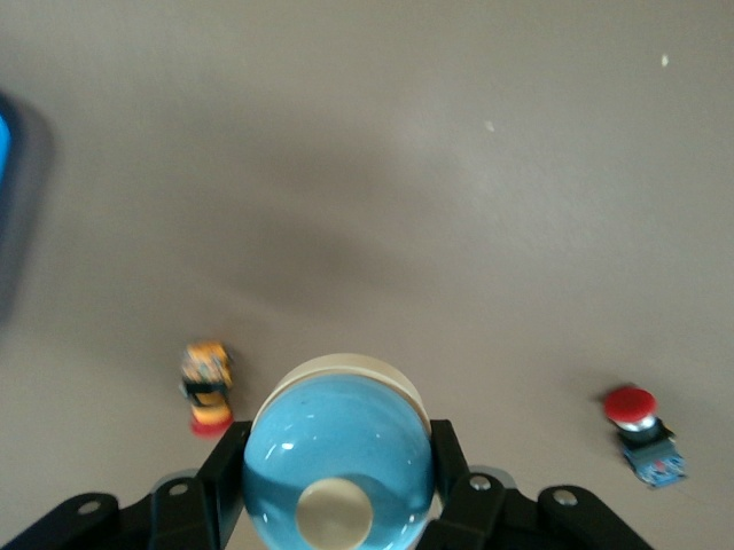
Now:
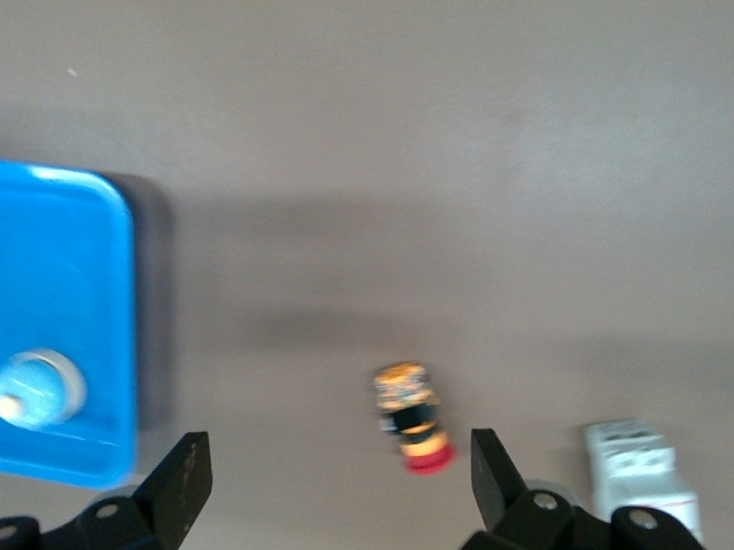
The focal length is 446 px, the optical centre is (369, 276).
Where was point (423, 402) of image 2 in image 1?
[215, 379]
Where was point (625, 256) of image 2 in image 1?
[411, 319]
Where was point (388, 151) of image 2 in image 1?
[253, 168]
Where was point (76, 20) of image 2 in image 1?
out of view
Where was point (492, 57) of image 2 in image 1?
[358, 126]
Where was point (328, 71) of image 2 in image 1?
[223, 82]
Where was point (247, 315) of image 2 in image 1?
[97, 258]
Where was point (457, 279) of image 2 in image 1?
[278, 290]
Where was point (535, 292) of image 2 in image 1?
[335, 323]
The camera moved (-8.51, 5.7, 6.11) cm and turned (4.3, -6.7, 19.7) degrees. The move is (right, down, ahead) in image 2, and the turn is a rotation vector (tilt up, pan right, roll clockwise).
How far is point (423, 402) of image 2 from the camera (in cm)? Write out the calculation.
Same point in image 1: (215, 379)
Lens distortion: small
Without the rotation = (215, 379) rotated by (-4.3, 6.7, -19.7) degrees = (316, 448)
Parallax in x = 316 - 423 = -107 px
Pixels from centre = 316 - 369 = -53 px
Depth = (focal length × move right - pixels from centre × move ahead) / parallax = (446 × (-8.51) - (-53) × 6.11) / (-107) = (-3795.46 - (-323.83)) / (-107) = -3471.63 / (-107) = 32.4 cm
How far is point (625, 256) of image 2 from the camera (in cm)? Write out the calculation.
Same point in image 1: (411, 319)
Lens distortion: small
Without the rotation = (411, 319) rotated by (-4.3, 6.7, -19.7) degrees = (482, 327)
Parallax in x = 482 - 625 = -143 px
Pixels from centre = 482 - 369 = 113 px
Depth = (focal length × move right - pixels from centre × move ahead) / parallax = (446 × (-8.51) - 113 × 6.11) / (-143) = (-3795.46 - 690.43) / (-143) = -4485.89 / (-143) = 31.4 cm
